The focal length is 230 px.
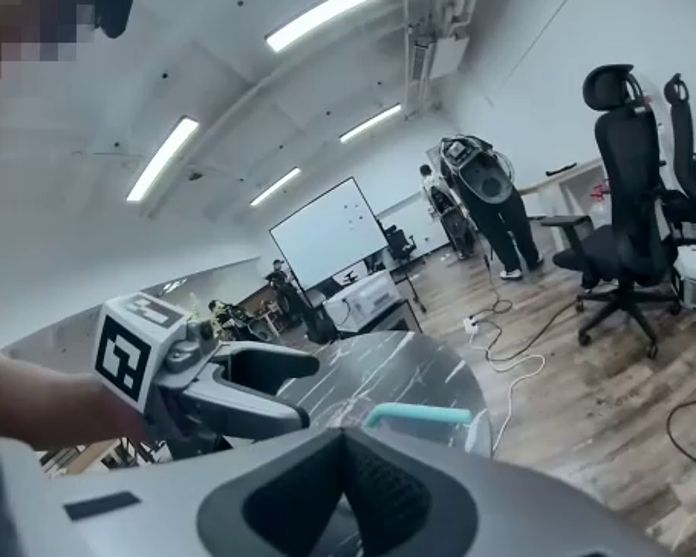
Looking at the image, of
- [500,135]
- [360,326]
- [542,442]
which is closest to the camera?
[542,442]

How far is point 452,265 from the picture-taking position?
3719 mm

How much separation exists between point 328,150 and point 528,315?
5.172 metres

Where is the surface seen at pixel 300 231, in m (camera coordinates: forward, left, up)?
(2.767, 0.569, 0.571)

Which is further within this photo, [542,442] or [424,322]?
[424,322]

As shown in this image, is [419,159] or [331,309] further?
[419,159]

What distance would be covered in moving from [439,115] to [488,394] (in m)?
5.968

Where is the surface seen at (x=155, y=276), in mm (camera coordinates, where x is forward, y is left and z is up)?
(3065, 3070, 124)

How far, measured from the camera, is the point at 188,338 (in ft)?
0.612

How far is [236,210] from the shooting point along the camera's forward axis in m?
5.049

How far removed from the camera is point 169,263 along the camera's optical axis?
3.363m

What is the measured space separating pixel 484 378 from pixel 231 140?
14.281 ft

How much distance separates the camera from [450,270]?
11.442ft

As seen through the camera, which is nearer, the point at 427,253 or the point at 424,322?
the point at 424,322

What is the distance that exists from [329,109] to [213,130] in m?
2.100

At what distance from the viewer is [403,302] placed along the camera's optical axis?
1.630 metres

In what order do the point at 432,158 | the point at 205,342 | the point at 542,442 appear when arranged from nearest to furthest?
1. the point at 205,342
2. the point at 542,442
3. the point at 432,158

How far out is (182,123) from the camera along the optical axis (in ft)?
5.535

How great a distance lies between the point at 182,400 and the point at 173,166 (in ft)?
13.340

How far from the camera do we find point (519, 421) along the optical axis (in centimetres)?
78.1

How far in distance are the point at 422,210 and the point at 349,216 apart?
129.46 inches

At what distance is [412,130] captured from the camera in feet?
16.170

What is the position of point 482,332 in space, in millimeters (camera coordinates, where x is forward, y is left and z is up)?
(1565, -1016, -386)
